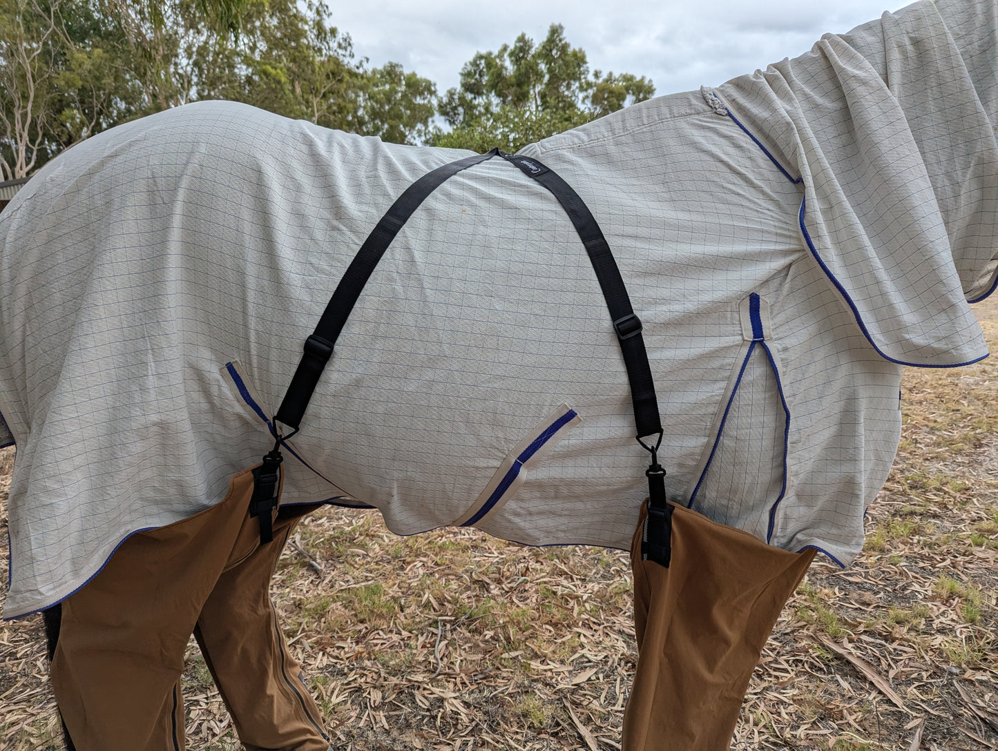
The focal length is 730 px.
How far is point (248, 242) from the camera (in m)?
1.02
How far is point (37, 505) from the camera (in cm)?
98.5
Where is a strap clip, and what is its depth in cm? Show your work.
Position in the image: (266, 493)
Edge pixels: (260, 544), (271, 451)
Size in the image = sqrt((271 - 260)**2 + (544 - 451)**2) = 94 px
Physical size ~ 14.0 cm
Distance = focal length * physical size / size in the image = 730 * 14.0 / 94 = 108.7 cm
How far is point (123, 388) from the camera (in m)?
1.02
